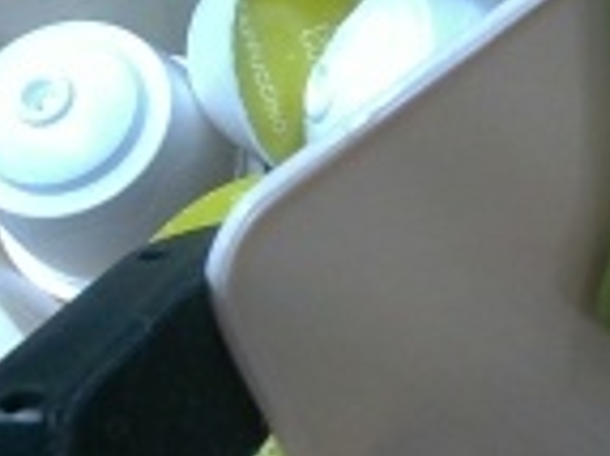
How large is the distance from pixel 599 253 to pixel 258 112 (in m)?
0.067

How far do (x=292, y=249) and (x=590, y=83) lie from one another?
0.039 m

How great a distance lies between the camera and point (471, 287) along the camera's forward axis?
0.103m

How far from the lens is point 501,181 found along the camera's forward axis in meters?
0.098

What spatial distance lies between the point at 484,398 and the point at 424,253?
32 millimetres

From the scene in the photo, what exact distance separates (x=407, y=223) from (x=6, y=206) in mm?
107

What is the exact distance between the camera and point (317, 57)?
0.523ft

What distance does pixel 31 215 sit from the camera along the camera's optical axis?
179 millimetres

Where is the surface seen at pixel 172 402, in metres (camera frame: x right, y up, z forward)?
(-0.010, -0.014, 0.078)

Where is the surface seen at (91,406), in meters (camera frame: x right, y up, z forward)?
(-0.014, -0.012, 0.068)

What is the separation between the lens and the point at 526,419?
0.446 ft

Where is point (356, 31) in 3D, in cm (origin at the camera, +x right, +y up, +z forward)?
(0.9, 3.2, 15.6)

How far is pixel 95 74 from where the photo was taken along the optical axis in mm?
181

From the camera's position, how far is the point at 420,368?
0.342ft

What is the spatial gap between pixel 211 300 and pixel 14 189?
105 mm

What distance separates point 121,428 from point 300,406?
2.8 cm

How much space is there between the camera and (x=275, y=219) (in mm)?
84

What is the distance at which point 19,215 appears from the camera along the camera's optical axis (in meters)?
0.180
